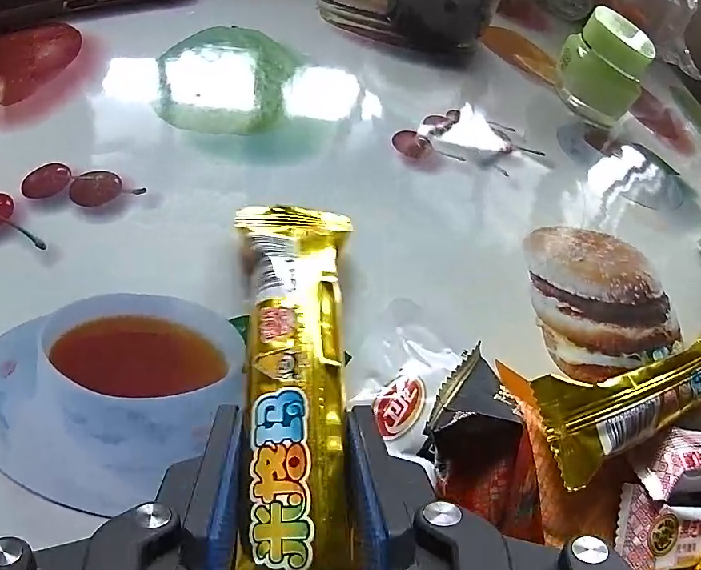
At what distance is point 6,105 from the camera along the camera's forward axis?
0.166 metres

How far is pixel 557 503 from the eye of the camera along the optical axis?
0.129 m

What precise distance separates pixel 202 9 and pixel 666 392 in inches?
11.20

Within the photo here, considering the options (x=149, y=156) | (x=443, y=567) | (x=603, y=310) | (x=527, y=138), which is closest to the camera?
(x=443, y=567)

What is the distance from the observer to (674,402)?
0.469ft

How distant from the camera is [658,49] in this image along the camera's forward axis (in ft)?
1.252

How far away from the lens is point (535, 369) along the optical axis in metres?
0.163

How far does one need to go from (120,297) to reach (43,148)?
7.8 centimetres

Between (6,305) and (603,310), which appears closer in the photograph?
(6,305)

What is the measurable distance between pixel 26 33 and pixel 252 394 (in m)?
0.233

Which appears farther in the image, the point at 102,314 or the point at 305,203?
the point at 305,203

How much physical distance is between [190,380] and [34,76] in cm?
16.7

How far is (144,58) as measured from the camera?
0.659ft

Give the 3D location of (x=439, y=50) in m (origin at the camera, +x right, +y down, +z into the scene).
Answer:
(0.057, -0.140, 0.270)

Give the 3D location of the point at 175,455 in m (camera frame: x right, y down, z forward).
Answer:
(-0.045, 0.045, 0.118)

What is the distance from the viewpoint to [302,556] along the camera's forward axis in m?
0.089

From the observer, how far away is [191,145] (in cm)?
17.7

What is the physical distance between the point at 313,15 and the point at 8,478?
0.271 metres

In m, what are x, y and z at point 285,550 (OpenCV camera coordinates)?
(-0.012, 0.054, 0.090)

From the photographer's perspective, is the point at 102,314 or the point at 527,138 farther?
the point at 527,138

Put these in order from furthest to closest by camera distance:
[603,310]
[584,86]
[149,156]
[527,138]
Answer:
1. [584,86]
2. [527,138]
3. [603,310]
4. [149,156]

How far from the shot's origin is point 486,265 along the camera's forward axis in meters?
0.182

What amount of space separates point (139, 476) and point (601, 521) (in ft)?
0.457
